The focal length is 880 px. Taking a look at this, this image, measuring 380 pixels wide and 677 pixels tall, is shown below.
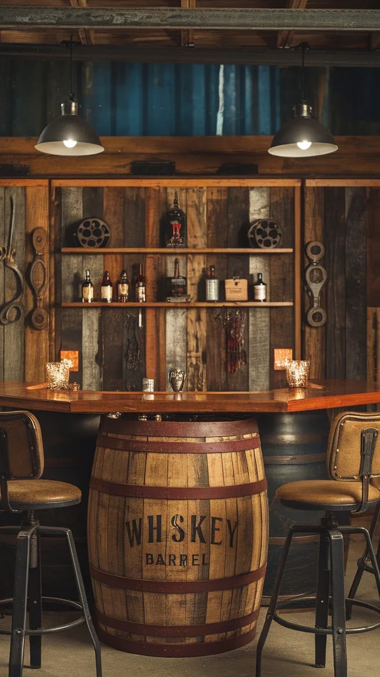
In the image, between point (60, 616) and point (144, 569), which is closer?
point (144, 569)

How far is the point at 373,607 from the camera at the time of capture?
3.48 m

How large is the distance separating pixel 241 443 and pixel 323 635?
867 mm

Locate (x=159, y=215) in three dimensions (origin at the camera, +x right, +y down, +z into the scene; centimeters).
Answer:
(-23, -93, 672)

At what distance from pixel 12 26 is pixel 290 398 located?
2.48 m

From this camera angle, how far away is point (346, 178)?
671 cm

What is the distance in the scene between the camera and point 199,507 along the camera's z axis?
3539 millimetres

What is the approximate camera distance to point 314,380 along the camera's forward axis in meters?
5.41

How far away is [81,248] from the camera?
259 inches

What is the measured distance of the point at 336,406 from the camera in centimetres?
404

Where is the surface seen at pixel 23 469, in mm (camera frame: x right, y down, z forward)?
(-635, 499, 3330)

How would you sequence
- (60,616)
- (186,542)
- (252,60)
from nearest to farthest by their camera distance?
(186,542)
(60,616)
(252,60)

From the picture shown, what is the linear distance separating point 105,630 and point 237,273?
11.5 ft

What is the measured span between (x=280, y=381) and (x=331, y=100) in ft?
7.17

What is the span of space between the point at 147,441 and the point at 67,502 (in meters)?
0.40

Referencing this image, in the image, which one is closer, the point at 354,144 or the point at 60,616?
the point at 60,616

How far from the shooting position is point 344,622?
3.16 m

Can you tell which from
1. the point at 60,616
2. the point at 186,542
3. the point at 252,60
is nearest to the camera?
the point at 186,542

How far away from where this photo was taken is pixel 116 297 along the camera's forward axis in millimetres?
6687

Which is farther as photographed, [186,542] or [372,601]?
[372,601]

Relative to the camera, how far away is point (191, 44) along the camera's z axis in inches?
250

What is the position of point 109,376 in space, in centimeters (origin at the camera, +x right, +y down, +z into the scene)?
(-61, 29, 667)

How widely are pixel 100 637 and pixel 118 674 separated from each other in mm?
371
